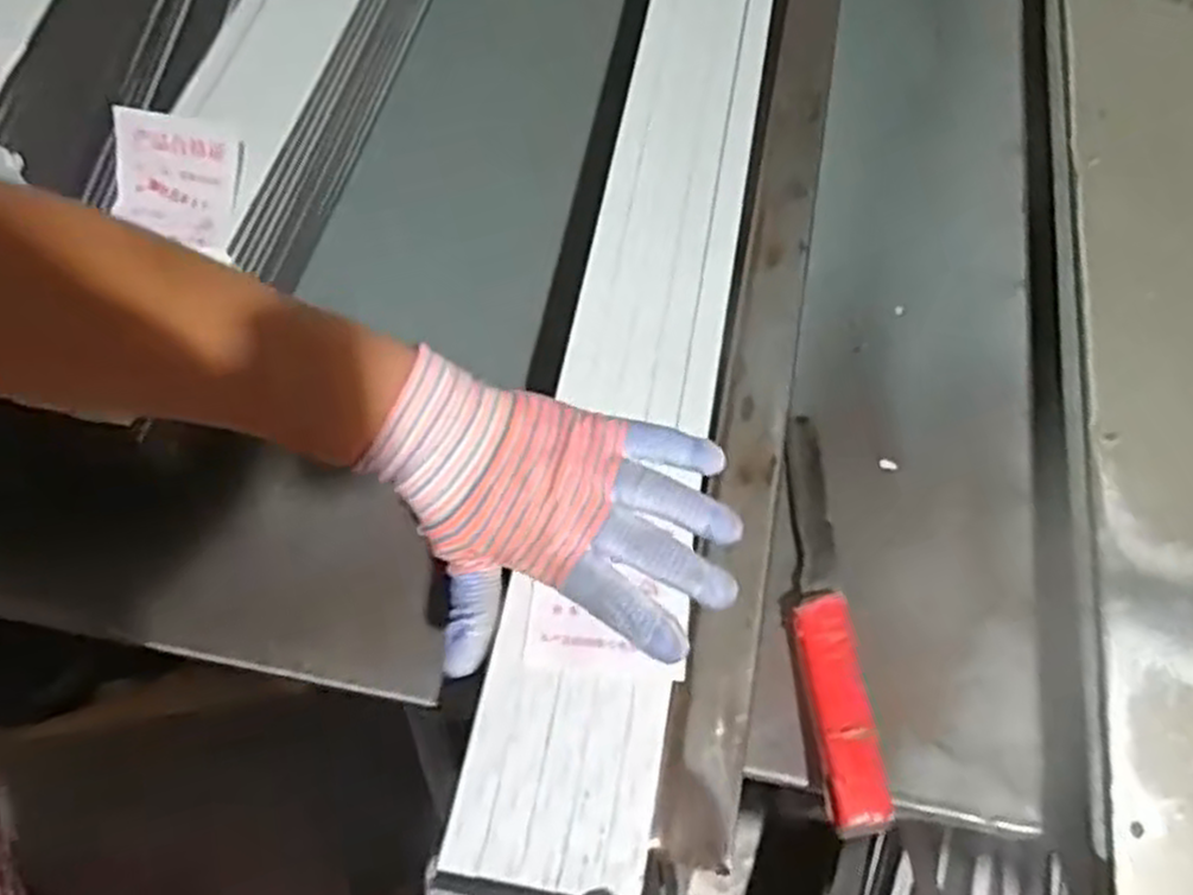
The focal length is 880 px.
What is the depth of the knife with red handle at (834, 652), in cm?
50.1
